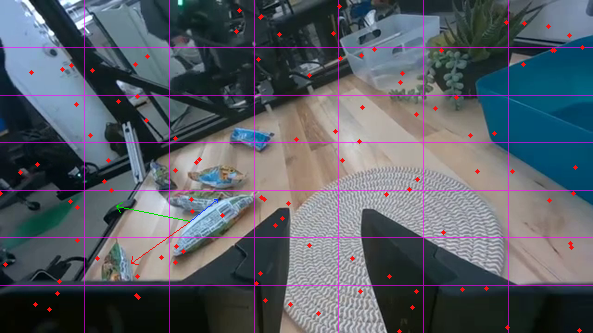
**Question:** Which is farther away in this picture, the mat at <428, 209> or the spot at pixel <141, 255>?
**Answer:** spot at pixel <141, 255>

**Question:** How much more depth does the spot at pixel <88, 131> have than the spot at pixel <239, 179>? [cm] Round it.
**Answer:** 279

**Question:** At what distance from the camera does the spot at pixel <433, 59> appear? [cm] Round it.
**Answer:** 41

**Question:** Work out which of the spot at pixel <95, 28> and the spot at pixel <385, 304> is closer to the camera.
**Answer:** spot at pixel <385, 304>

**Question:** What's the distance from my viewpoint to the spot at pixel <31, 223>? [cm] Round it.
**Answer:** 304

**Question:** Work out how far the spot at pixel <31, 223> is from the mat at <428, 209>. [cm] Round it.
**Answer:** 400

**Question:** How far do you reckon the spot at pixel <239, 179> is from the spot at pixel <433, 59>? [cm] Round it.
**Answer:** 32

